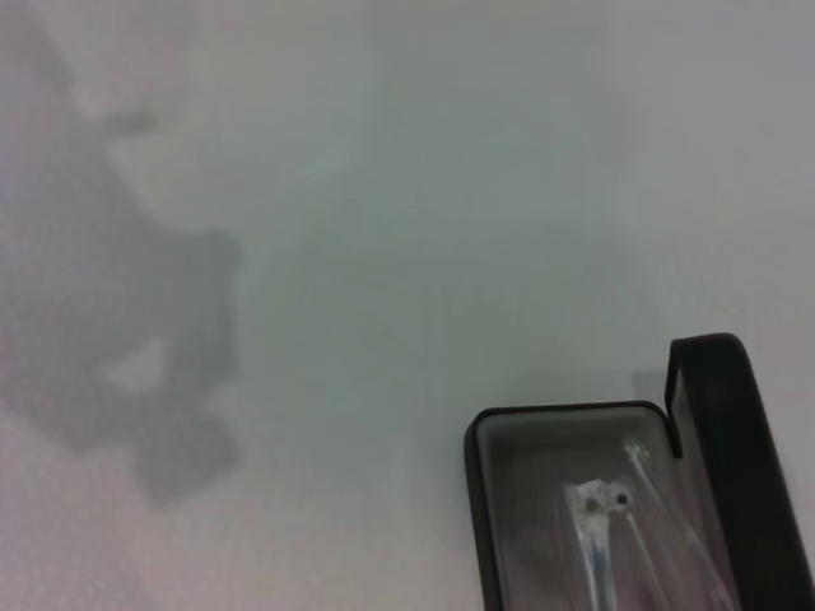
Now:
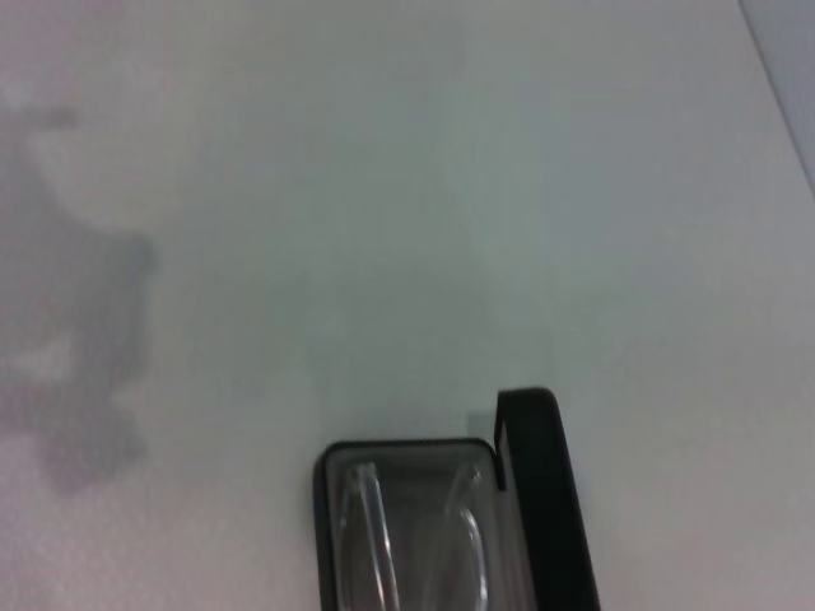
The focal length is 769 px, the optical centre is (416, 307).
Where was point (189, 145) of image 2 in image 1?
[301, 123]
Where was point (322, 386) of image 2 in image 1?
[463, 359]
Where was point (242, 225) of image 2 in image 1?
[362, 199]
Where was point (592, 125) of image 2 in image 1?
[741, 40]
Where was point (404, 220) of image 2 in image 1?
[534, 173]
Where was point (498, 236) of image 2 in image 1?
[643, 177]
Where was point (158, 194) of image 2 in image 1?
[275, 176]
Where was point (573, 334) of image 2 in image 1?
[743, 277]
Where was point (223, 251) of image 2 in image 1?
[345, 227]
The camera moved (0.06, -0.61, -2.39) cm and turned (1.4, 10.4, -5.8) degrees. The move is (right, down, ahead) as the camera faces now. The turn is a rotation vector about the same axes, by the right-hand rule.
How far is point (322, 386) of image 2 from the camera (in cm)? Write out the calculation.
Match in image 1: (463, 359)
Lens distortion: small
Corrected for the turn = (463, 359) rotated by (-1.4, -10.4, 5.8) degrees = (317, 376)
Shift in y = 376 - 386 = -10 px
Pixels from centre = 376 - 307 = 69 px
Depth = (focal length × move down - pixels from centre × move ahead) / shift = (769 × (-0.61) - 69 × (-2.39)) / (-10) = (-469.09 - (-164.91)) / (-10) = -304.18 / (-10) = 30.4 cm
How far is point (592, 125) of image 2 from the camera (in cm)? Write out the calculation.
Match in image 1: (741, 40)
Lens distortion: small
Corrected for the turn = (741, 40) rotated by (-1.4, -10.4, 5.8) degrees = (607, 101)
Shift in y = 101 - 125 = -24 px
Pixels from centre = 101 - 307 = -206 px
Depth = (focal length × move down - pixels from centre × move ahead) / shift = (769 × (-0.61) - (-206) × (-2.39)) / (-24) = (-469.09 - 492.34) / (-24) = -961.43 / (-24) = 40.1 cm
